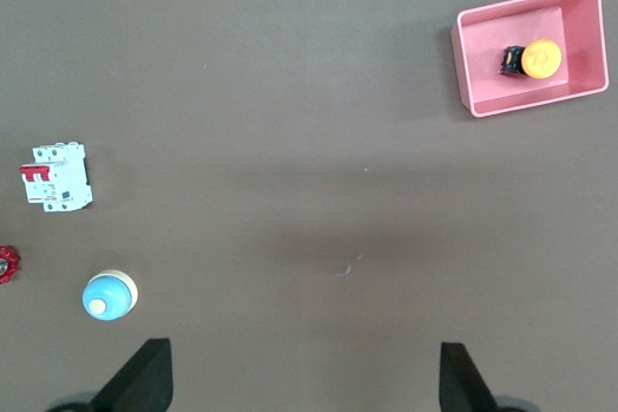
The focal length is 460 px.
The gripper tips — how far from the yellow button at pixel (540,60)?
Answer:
40.8 cm in a straight line.
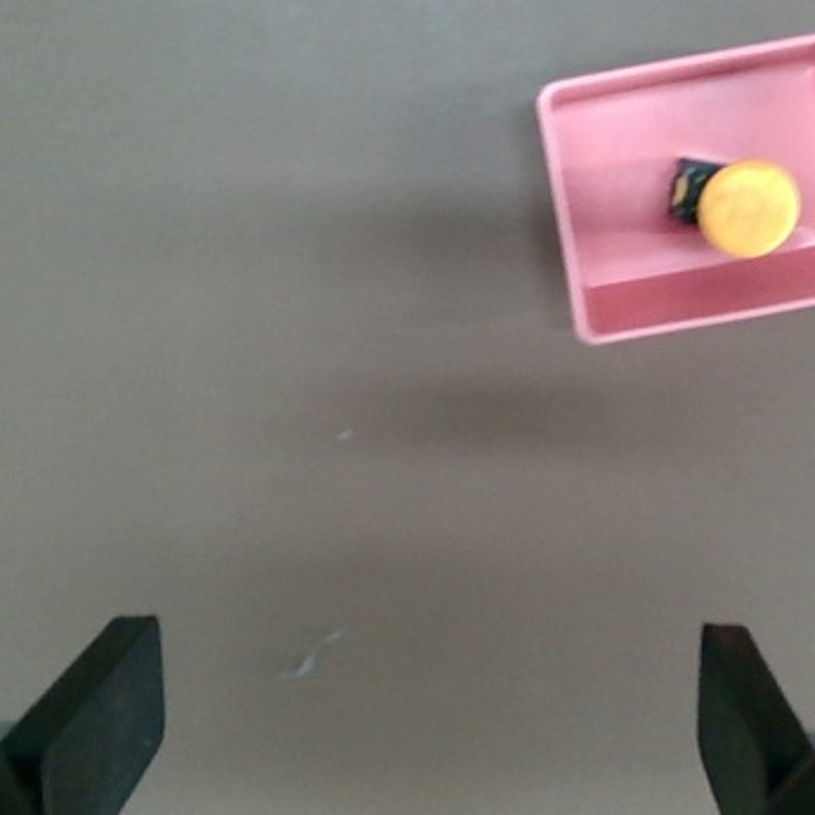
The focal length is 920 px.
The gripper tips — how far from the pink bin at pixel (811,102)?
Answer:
35.2 cm in a straight line.
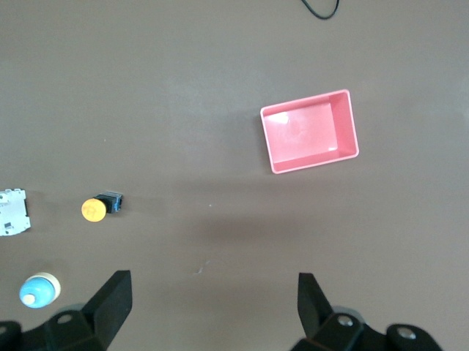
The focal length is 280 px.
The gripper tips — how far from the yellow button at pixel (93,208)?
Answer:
37.2 cm in a straight line.
